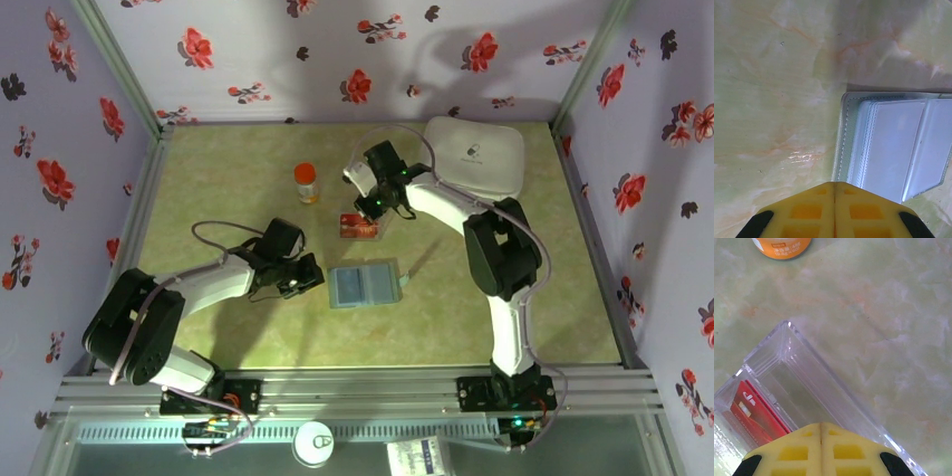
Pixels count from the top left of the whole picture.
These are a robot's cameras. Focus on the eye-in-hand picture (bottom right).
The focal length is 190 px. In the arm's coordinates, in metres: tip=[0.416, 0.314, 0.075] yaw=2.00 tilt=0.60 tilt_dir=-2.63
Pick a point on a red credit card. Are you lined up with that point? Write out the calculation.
Red credit card: at (753, 411)
Going straight down, the gripper lands at: (824, 416)
Error right in the image ≈ -0.042 m
Error up in the image ≈ 0.008 m
Image right, in the arm's axes = (cos(yaw), sin(yaw)) = (cos(2.00), sin(2.00)) = (-0.416, 0.909)
Image up, in the arm's axes = (-sin(yaw), cos(yaw)) = (-0.909, -0.416)
Move = error right × image right + error up × image up = -0.042 × (-0.416, 0.909) + 0.008 × (-0.909, -0.416) = (0.010, -0.042) m
Goal = tip + move = (0.416, 0.314) + (0.010, -0.042) = (0.426, 0.272) m
Length of the move = √(0.010² + (-0.042)²) = 0.043 m
Lined up (within 0.02 m)? 0.043 ≥ 0.02, so no
